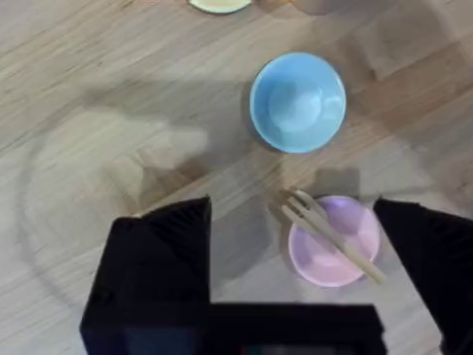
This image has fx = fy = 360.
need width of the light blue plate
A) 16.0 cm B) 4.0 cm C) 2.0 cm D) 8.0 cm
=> D) 8.0 cm
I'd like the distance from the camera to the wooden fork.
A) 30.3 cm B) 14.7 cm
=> A) 30.3 cm
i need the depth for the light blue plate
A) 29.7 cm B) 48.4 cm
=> A) 29.7 cm
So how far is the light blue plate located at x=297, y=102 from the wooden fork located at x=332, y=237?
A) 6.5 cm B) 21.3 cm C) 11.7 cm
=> C) 11.7 cm
